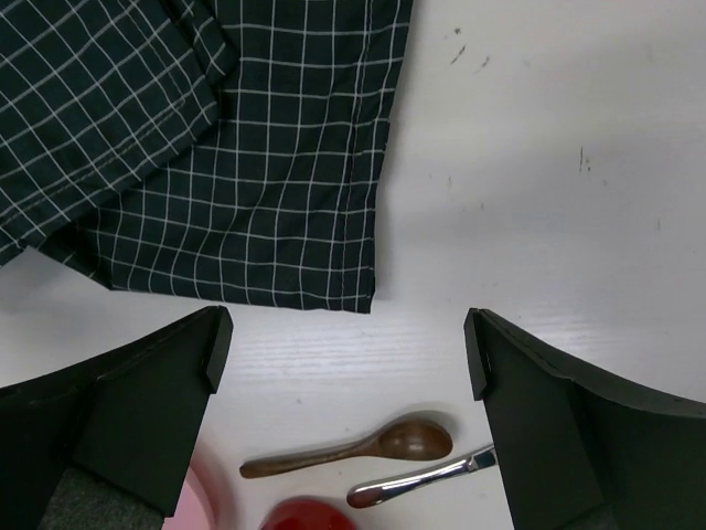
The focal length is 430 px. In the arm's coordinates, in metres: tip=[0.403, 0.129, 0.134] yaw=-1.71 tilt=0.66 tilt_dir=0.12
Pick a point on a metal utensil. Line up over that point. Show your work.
Metal utensil: at (371, 494)
Spot straight below the gripper: (392, 249)
Offset right in the image ≈ -0.013 m
Offset up in the image ≈ -0.179 m
Image right, in the arm's axes = (cos(yaw), sin(yaw)) = (cos(-1.71), sin(-1.71)) = (-0.139, -0.990)
Image up, in the arm's axes = (-sin(yaw), cos(yaw)) = (0.990, -0.139)
Move = offset right × image right + offset up × image up = -0.013 × (-0.139, -0.990) + (-0.179) × (0.990, -0.139) = (-0.175, 0.038) m
Goal = tip + move = (0.403, 0.129) + (-0.175, 0.038) = (0.228, 0.167) m
Length of the move = √((-0.175)² + 0.038²) = 0.179 m
Already lined up (within 0.02 m)? 0.179 ≥ 0.02, so no
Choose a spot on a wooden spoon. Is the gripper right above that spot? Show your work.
Wooden spoon: at (417, 441)
Spot straight below the gripper: (392, 249)
Offset right in the image ≈ 0.019 m
Offset up in the image ≈ -0.121 m
Image right, in the arm's axes = (cos(yaw), sin(yaw)) = (cos(-1.71), sin(-1.71)) = (-0.139, -0.990)
Image up, in the arm's axes = (-sin(yaw), cos(yaw)) = (0.990, -0.139)
Move = offset right × image right + offset up × image up = 0.019 × (-0.139, -0.990) + (-0.121) × (0.990, -0.139) = (-0.122, -0.002) m
Goal = tip + move = (0.403, 0.129) + (-0.122, -0.002) = (0.281, 0.127) m
Length of the move = √((-0.122)² + (-0.002)²) = 0.122 m
Lined up (within 0.02 m)? 0.122 ≥ 0.02, so no
